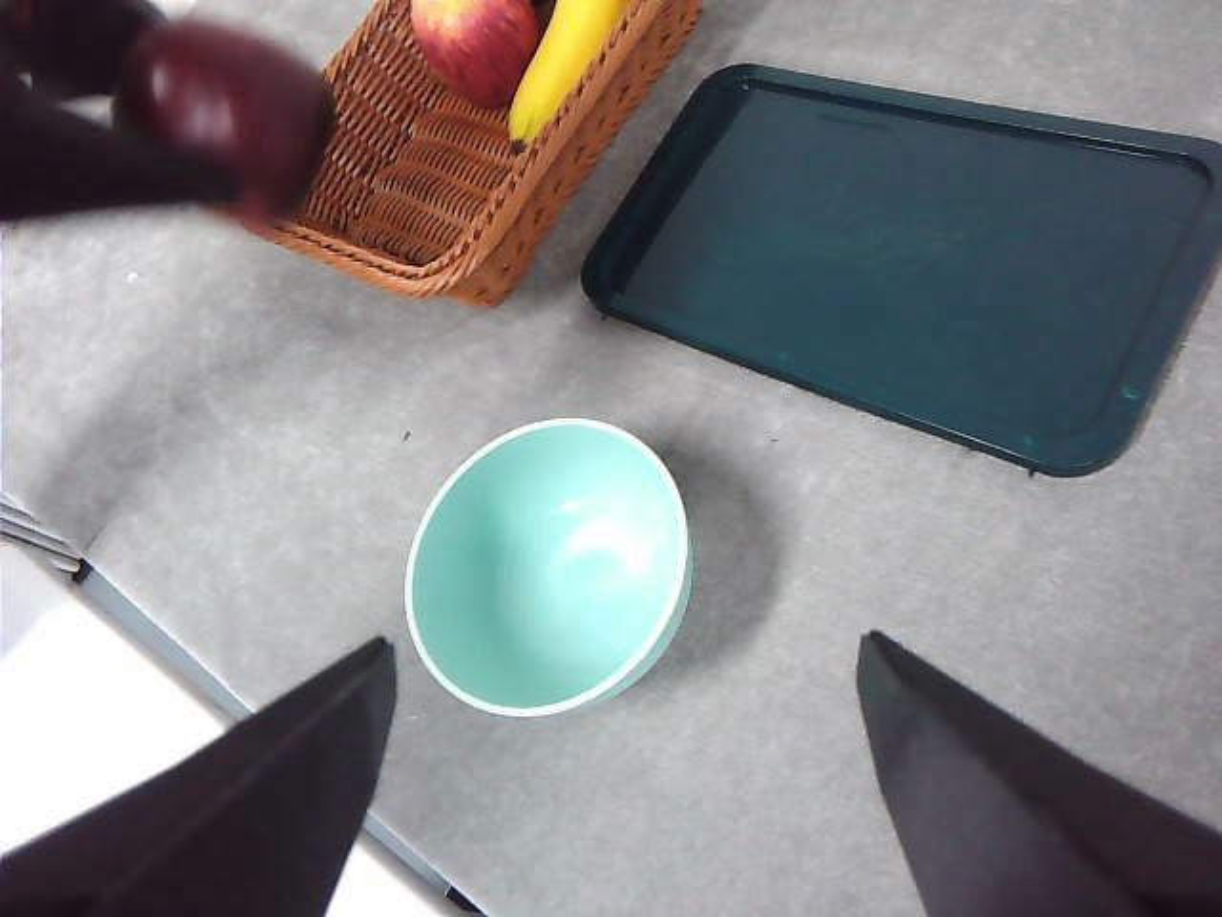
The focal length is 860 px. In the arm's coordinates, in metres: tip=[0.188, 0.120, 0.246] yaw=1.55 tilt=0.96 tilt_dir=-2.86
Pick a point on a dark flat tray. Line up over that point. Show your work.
Dark flat tray: pixel (905, 260)
Spot straight below the gripper: (869, 840)
Offset right in the image ≈ 0.049 m
Offset up in the image ≈ 0.238 m
Image right, in the arm's axes = (cos(yaw), sin(yaw)) = (cos(1.55), sin(1.55)) = (0.021, 1.000)
Image up, in the arm's axes = (-sin(yaw), cos(yaw)) = (-1.000, 0.021)
Move = offset right * image right + offset up * image up = 0.049 * (0.021, 1.000) + 0.238 * (-1.000, 0.021) = (-0.237, 0.054) m
Target = tip + move = (0.188, 0.120) + (-0.237, 0.054) = (-0.049, 0.174) m
Distance to move = sqrt((-0.237)^2 + 0.054^2) = 0.243 m
Lined up before the move (within 0.02 m)? 0.243 >= 0.02, so no
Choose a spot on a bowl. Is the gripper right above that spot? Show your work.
Bowl: pixel (552, 568)
Spot straight below the gripper: (869, 840)
Offset right in the image ≈ -0.122 m
Offset up in the image ≈ 0.112 m
Image right, in the arm's axes = (cos(yaw), sin(yaw)) = (cos(1.55), sin(1.55)) = (0.021, 1.000)
Image up, in the arm's axes = (-sin(yaw), cos(yaw)) = (-1.000, 0.021)
Move = offset right * image right + offset up * image up = -0.122 * (0.021, 1.000) + 0.112 * (-1.000, 0.021) = (-0.115, -0.120) m
Target = tip + move = (0.188, 0.120) + (-0.115, -0.120) = (0.073, 0.000) m
Distance to move = sqrt((-0.115)^2 + (-0.120)^2) = 0.166 m
Lined up (within 0.02 m)? 0.166 >= 0.02, so no
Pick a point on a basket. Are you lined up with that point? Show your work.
Basket: pixel (459, 190)
Spot straight below the gripper: (869, 840)
Offset right in the image ≈ -0.189 m
Offset up in the image ≈ 0.357 m
Image right, in the arm's axes = (cos(yaw), sin(yaw)) = (cos(1.55), sin(1.55)) = (0.021, 1.000)
Image up, in the arm's axes = (-sin(yaw), cos(yaw)) = (-1.000, 0.021)
Move = offset right * image right + offset up * image up = -0.189 * (0.021, 1.000) + 0.357 * (-1.000, 0.021) = (-0.361, -0.182) m
Target = tip + move = (0.188, 0.120) + (-0.361, -0.182) = (-0.173, -0.062) m
Distance to move = sqrt((-0.361)^2 + (-0.182)^2) = 0.404 m
Lined up (within 0.02 m)? 0.404 >= 0.02, so no
